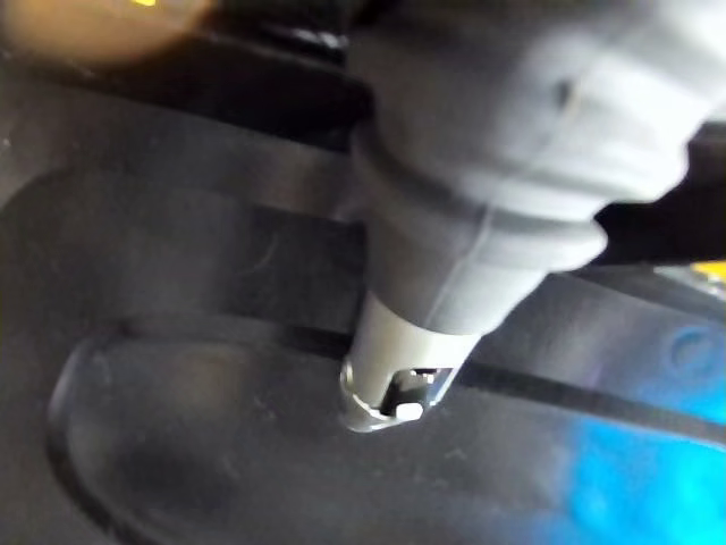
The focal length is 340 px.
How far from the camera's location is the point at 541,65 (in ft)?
0.364

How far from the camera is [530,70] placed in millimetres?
113

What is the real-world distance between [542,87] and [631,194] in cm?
5.1

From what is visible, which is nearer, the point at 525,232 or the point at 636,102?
the point at 636,102

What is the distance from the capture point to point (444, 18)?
117 millimetres

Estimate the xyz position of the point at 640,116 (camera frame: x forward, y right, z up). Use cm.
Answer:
(8.1, 6.3, 3.9)

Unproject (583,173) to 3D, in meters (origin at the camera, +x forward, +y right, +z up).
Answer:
(0.099, 0.060, 0.031)

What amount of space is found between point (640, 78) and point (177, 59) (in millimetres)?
187

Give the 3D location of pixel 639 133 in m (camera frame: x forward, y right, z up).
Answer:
(0.081, 0.063, 0.035)

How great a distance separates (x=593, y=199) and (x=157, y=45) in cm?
19.5

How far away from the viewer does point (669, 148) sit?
7.6cm

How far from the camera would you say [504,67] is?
0.379 ft

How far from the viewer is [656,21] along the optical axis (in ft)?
0.246

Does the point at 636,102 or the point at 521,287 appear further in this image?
the point at 521,287

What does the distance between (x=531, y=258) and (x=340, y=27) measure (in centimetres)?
12.7

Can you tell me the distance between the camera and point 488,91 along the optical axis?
12.1 cm

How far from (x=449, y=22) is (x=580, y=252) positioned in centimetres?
9.0

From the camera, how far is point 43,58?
16.7 cm

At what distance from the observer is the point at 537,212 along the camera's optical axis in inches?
4.52
